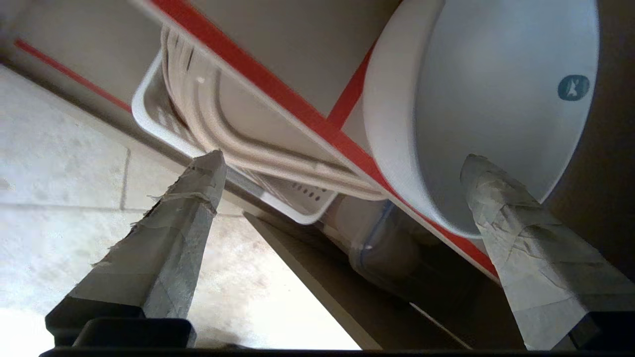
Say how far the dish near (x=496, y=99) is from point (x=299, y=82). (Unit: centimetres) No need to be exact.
10 centimetres
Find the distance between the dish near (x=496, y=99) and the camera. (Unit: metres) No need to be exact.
0.16 metres
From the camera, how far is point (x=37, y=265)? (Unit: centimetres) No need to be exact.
52 centimetres
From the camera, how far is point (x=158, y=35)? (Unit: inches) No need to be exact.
18 inches
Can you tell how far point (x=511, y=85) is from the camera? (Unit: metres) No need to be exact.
0.16 metres
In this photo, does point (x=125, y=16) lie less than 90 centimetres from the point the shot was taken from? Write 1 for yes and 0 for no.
1
